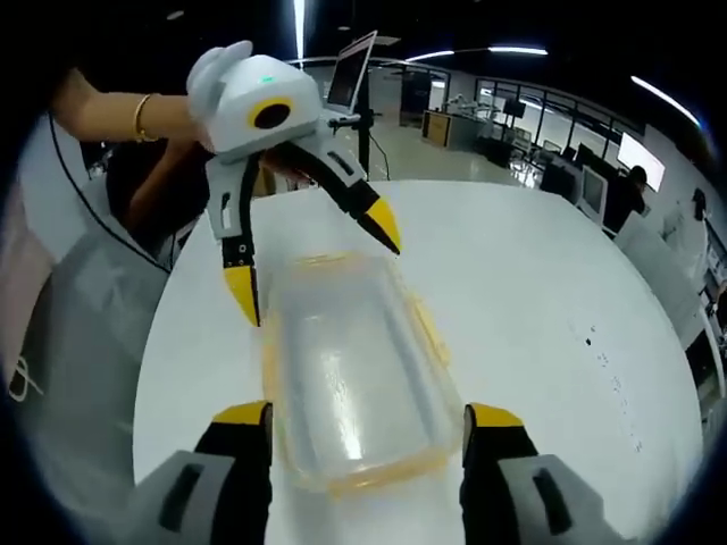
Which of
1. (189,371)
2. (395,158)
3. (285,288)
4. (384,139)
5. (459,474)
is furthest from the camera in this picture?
(384,139)

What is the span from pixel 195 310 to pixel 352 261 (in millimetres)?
221

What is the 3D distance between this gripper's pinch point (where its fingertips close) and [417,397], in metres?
0.085

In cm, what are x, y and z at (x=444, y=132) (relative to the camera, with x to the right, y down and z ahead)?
(142.6, -285.7, 349.3)

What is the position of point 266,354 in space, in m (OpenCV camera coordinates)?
(-0.099, 0.066, 0.218)

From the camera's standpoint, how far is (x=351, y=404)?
0.188 metres

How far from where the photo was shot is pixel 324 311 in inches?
10.12

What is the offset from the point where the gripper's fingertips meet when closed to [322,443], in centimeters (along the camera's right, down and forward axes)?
(-4.3, 5.4, 1.4)

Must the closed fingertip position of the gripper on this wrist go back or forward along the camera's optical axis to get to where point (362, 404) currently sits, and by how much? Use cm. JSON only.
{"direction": "forward", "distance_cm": 6.1}

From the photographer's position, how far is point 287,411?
0.161 m

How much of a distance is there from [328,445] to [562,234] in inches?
24.91

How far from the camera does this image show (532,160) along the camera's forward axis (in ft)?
10.457

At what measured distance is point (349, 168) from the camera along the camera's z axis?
0.171 metres

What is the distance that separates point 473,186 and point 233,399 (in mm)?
665

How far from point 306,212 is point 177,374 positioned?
13.17 inches

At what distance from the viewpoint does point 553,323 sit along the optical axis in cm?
25.0

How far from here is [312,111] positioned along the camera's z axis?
125mm

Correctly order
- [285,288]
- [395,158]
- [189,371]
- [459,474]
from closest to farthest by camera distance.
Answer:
[459,474] → [189,371] → [285,288] → [395,158]

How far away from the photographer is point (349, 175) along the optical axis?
172 millimetres

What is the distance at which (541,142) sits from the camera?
10.057ft

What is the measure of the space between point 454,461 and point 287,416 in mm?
142

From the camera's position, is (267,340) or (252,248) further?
(267,340)

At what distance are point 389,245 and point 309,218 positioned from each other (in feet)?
0.808

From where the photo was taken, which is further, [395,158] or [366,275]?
[395,158]

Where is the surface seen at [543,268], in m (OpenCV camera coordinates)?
(0.305, -0.036, 0.329)

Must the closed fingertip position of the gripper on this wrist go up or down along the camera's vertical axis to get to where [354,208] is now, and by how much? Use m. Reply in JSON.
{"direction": "up", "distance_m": 0.119}

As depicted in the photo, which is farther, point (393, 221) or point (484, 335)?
point (484, 335)
